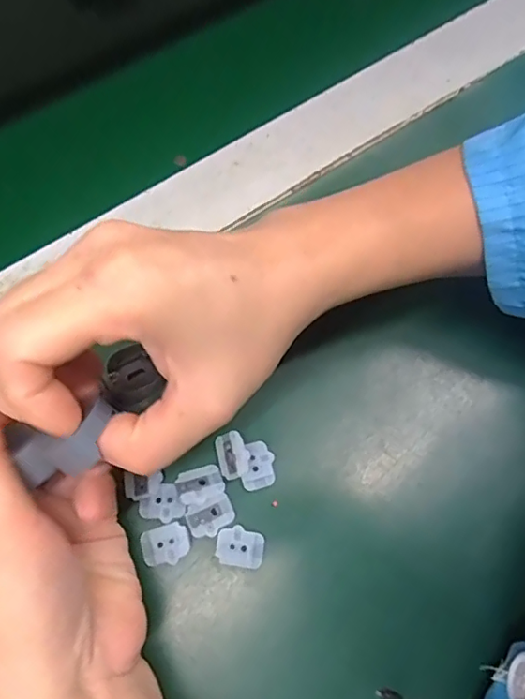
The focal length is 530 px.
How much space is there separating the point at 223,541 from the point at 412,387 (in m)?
0.122

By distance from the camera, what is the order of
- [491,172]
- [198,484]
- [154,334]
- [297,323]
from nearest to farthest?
[154,334] < [297,323] < [491,172] < [198,484]

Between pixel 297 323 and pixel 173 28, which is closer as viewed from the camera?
pixel 297 323

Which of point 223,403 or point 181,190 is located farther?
point 181,190

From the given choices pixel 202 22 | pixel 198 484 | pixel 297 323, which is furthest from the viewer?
pixel 202 22

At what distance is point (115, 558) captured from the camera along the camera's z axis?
0.713ft

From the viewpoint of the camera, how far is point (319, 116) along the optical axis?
331mm

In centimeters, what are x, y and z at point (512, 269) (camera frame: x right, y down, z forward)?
(11.0, -3.5, 23.4)

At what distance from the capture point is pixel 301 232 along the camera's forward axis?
0.666 ft

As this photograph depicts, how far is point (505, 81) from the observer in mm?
341

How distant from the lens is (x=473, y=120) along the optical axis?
0.337 meters

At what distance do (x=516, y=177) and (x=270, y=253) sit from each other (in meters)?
0.109

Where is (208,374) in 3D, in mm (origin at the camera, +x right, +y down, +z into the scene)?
(-17, 8, 173)

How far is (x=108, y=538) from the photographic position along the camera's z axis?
0.223 m

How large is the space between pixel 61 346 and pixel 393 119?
0.274 m

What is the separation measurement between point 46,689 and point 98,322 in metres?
0.117

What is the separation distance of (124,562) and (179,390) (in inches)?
3.61

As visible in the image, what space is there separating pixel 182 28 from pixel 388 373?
1.032 metres

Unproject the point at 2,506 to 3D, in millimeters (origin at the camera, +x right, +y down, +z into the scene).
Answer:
(-87, 52, 178)

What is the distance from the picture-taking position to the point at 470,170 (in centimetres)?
22.5

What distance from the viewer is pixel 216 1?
3.142 ft

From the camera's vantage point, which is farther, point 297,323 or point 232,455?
point 232,455

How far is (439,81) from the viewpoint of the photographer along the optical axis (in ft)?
1.140
